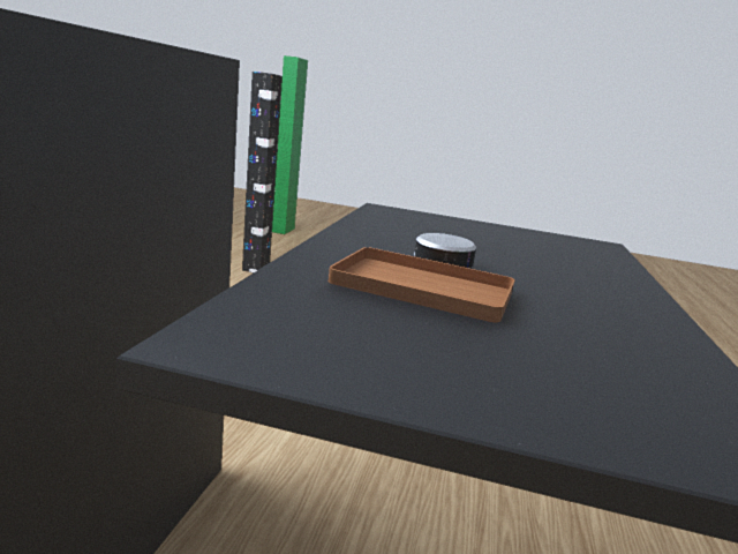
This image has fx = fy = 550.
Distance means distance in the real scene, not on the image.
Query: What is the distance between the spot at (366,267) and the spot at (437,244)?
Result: 0.106 metres.
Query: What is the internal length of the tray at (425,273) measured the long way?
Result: 0.201 metres.
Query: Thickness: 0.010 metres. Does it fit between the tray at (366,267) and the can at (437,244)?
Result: Yes.
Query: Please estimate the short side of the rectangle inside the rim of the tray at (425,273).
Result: 0.125 metres.
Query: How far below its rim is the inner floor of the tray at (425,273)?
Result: 0.016 metres.
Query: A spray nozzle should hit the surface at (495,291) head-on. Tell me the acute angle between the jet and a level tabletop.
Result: 88°.
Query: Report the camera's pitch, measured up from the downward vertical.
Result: 72°.
